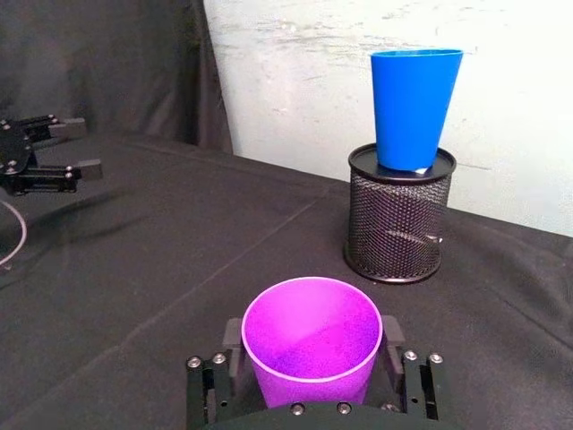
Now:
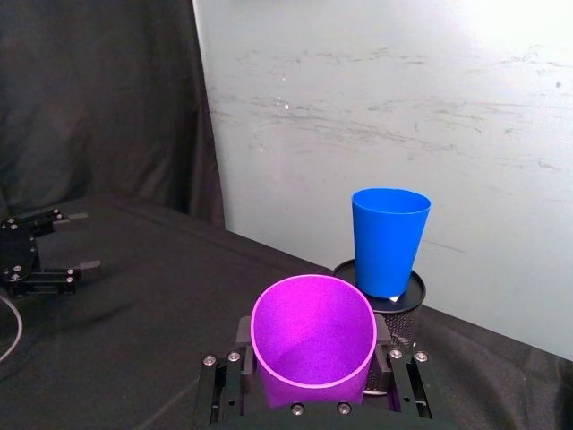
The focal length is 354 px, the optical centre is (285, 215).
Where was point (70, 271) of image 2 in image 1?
[68, 168]
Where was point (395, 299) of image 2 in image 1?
[421, 172]
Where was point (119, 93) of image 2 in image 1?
[114, 21]
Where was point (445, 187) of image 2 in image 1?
[468, 98]
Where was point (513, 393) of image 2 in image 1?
[551, 276]
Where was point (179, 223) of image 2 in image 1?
[186, 152]
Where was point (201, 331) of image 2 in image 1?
[213, 237]
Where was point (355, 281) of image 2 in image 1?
[376, 163]
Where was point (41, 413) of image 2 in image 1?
[52, 308]
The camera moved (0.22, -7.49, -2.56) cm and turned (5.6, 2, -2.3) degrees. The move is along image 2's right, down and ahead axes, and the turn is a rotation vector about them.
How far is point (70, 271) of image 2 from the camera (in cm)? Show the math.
Match in image 1: (68, 168)
Lens distortion: small
Without the rotation = (68, 168) rotated by (-5.6, -2, 2.3) degrees = (54, 193)
Parallax in y = 193 - 271 = -78 px
Pixels from centre = 193 - 215 = -22 px
Depth = (focal length * move down - pixels from centre * move ahead) / parallax = (354 * (-7.49) - (-22) * (-2.56)) / (-78) = (-2651.46 - 56.32) / (-78) = -2707.78 / (-78) = 34.7 cm
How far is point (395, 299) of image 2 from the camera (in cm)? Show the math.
Match in image 1: (421, 172)
Lens distortion: small
Without the rotation = (421, 172) rotated by (-5.6, -2, 2.3) degrees = (407, 212)
Parallax in y = 212 - 299 = -87 px
Pixels from centre = 212 - 215 = -3 px
Depth = (focal length * move down - pixels from centre * move ahead) / parallax = (354 * (-7.49) - (-3) * (-2.56)) / (-87) = (-2651.46 - 7.68) / (-87) = -2659.14 / (-87) = 30.6 cm
